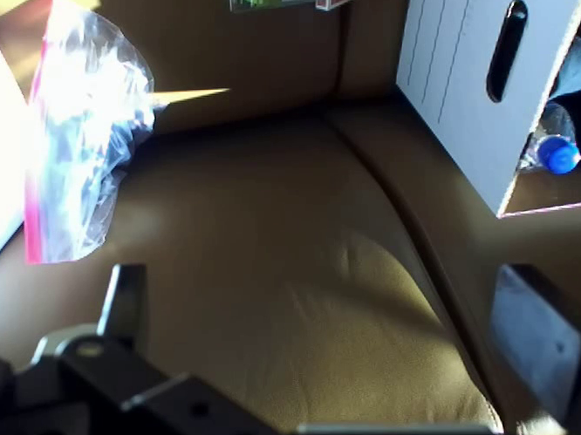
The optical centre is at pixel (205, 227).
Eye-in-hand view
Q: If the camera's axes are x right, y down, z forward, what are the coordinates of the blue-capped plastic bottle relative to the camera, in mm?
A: (332, -69, 613)
